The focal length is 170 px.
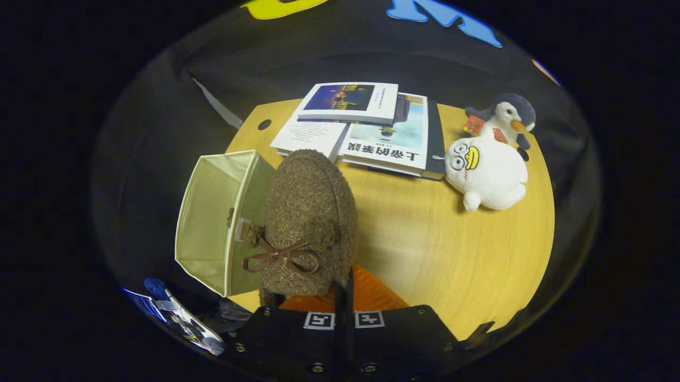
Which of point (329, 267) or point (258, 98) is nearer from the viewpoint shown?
point (329, 267)

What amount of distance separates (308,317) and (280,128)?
60.1cm

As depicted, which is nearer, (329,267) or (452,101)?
(329,267)

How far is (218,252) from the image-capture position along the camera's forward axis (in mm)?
353

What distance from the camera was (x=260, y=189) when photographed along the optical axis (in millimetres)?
267

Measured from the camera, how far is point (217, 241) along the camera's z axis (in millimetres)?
354

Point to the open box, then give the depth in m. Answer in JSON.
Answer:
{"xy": [212, 223], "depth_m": 0.341}

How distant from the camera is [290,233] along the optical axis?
10.8 cm

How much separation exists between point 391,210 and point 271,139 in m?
0.445

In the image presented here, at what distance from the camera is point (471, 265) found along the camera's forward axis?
10.55 inches

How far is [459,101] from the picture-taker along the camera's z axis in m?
0.403

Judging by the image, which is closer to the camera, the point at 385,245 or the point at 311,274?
the point at 311,274

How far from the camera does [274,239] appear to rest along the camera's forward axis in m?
0.110

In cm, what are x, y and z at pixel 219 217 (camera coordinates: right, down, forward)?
(-33.3, 5.8, 36.8)

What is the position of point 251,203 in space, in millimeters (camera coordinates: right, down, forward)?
(-149, 11, 246)

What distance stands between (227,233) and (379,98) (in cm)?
56.0

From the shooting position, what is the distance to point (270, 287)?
0.320ft

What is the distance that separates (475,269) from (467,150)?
0.279m
